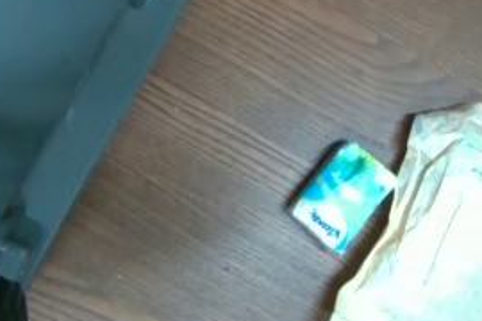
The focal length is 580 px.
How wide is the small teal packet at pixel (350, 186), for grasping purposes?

5.0 centimetres

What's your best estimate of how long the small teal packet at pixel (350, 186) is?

7.3 centimetres

